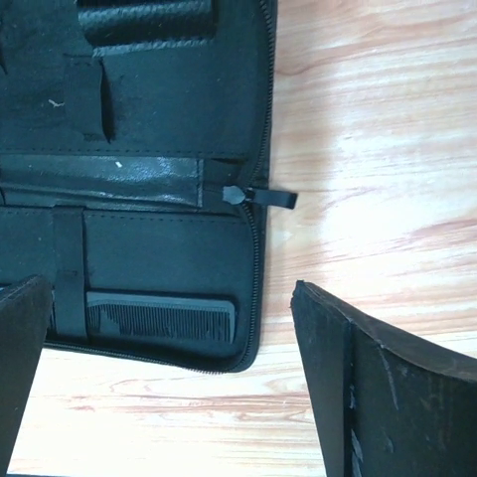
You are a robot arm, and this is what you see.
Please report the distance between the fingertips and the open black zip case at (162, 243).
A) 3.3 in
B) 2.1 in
A
